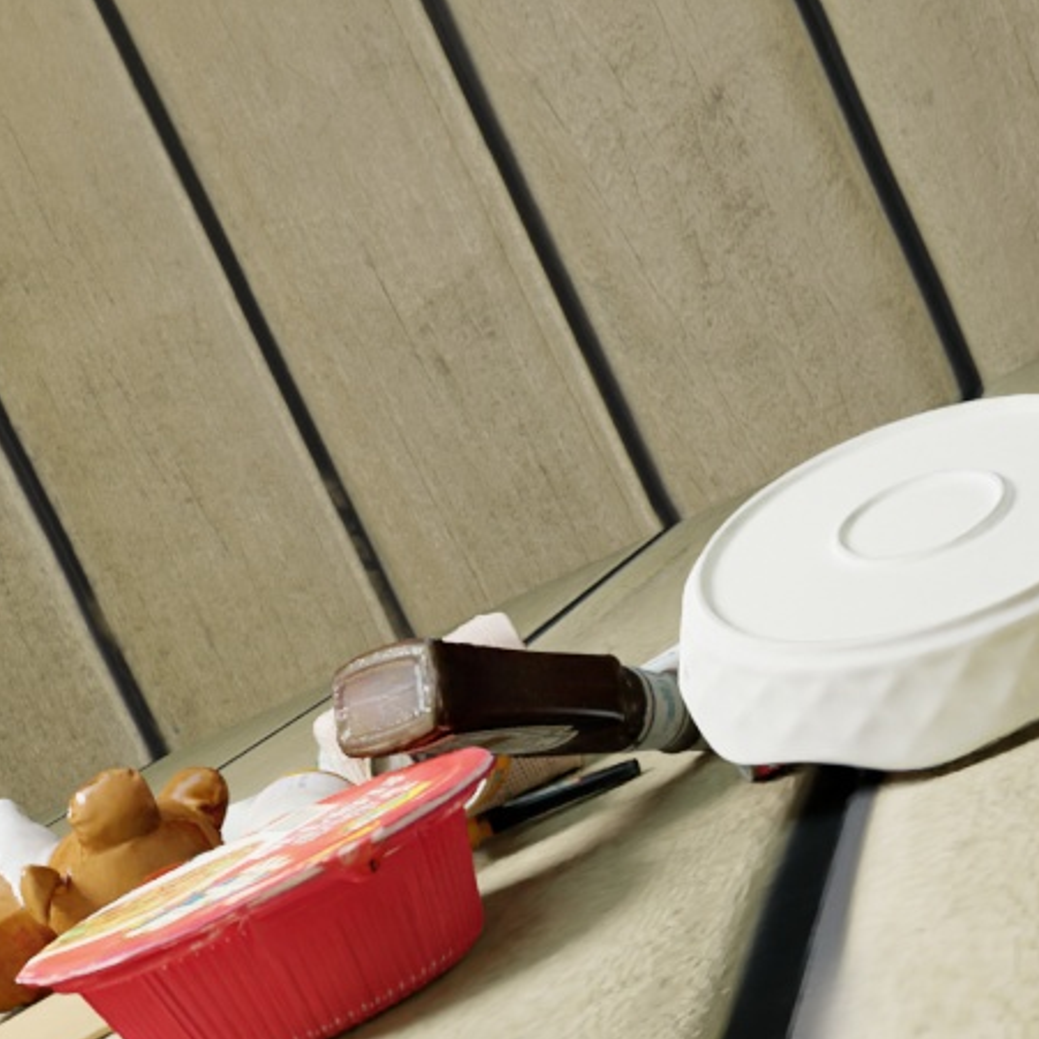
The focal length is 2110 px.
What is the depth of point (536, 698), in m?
0.869
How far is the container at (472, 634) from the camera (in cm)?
111.1
